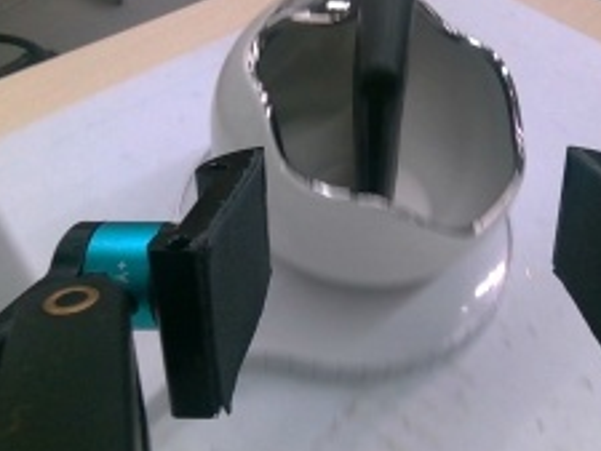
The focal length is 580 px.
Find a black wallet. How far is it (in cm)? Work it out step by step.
Pixel: (380, 68)
Edges: (356, 50), (407, 56)
Apparent size = √((407 − 356)² + (56 − 50)²) = 51 px
Real size ≈ 1.5 cm
Depth = focal length × real size ÷ apparent size = 580 × 1.5 ÷ 51 = 17.1 cm
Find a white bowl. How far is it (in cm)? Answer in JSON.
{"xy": [385, 228], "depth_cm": 20.1}
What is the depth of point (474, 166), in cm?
27.1
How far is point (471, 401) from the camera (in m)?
0.246
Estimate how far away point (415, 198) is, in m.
0.302
